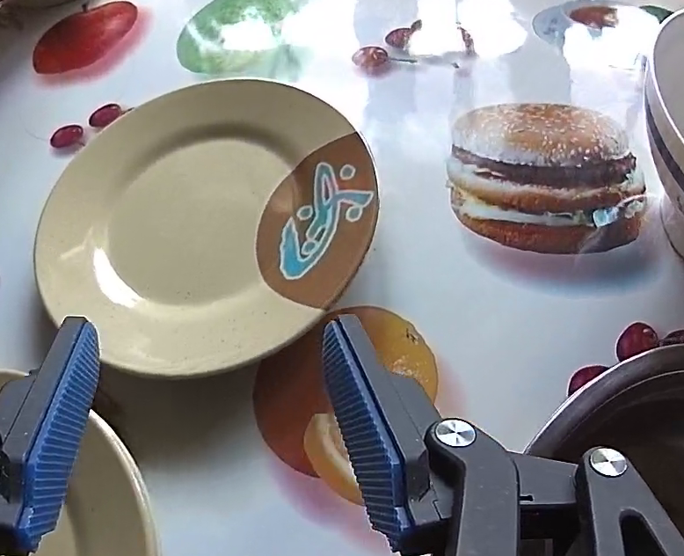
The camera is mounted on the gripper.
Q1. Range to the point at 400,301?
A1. Around 202 millimetres

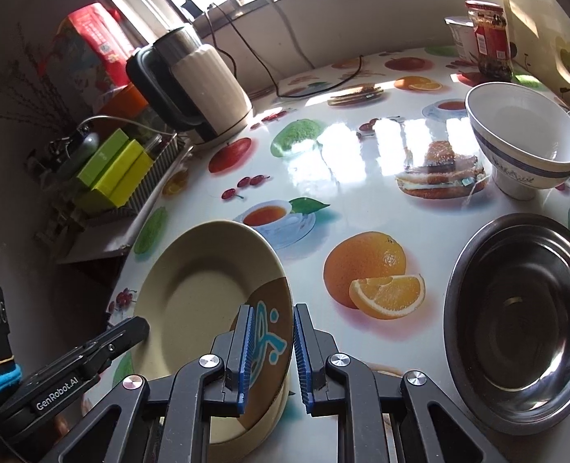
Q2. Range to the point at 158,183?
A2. Around 487 millimetres

